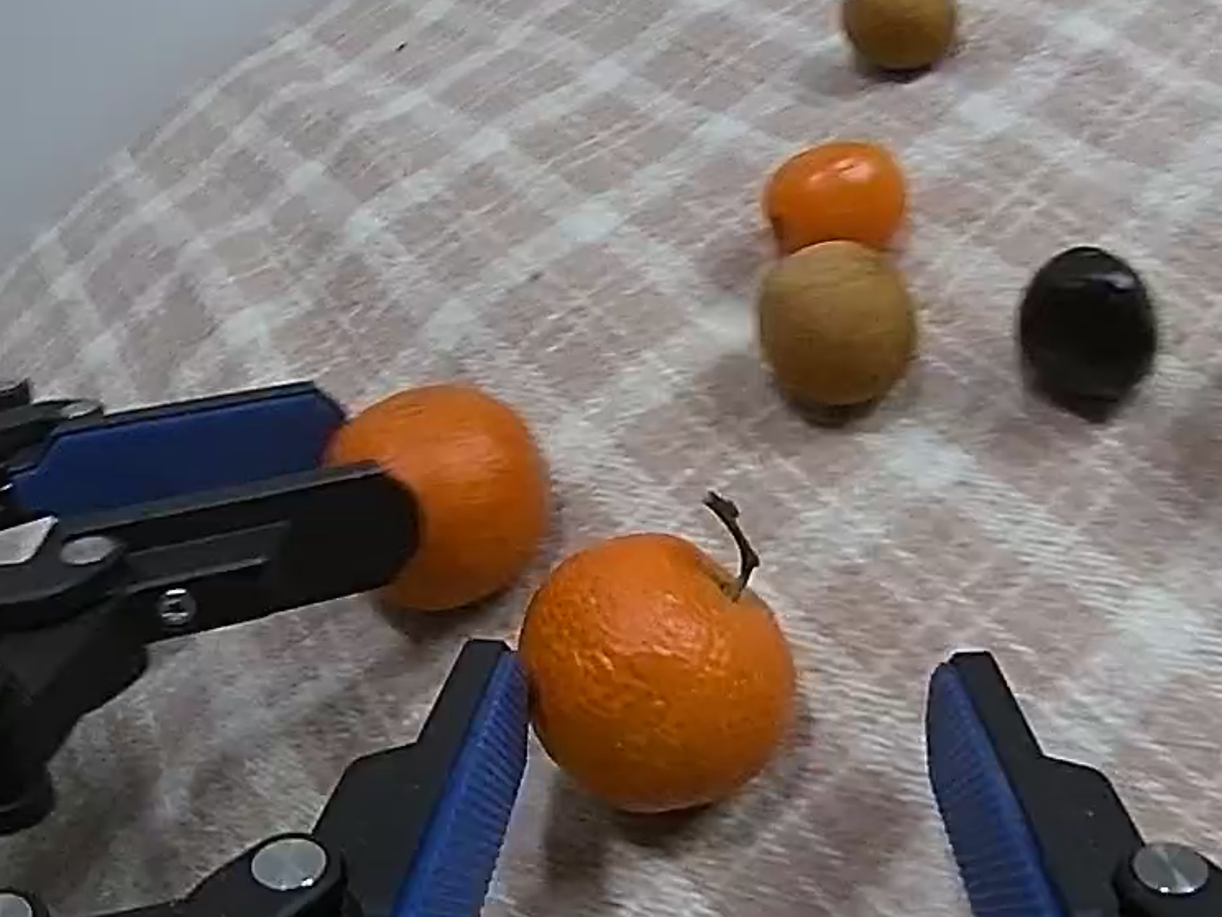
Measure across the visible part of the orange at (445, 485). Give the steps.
Physical span ≈ 3.5 cm
Opposite edges: (403, 392), (492, 591)
Span in the image = sqrt((492 - 403)^2 + (591 - 392)^2) = 218 px
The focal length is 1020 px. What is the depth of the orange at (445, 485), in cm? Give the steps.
Distance = focal length * physical span / span in the image = 1020 * 3.5 / 218 = 16.4 cm
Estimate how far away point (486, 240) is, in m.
0.22
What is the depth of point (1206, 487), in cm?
14.8
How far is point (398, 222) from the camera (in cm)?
23.7
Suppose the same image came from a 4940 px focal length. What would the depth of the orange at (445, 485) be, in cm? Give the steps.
Distance = focal length * physical span / span in the image = 4940 * 3.5 / 218 = 79.3 cm
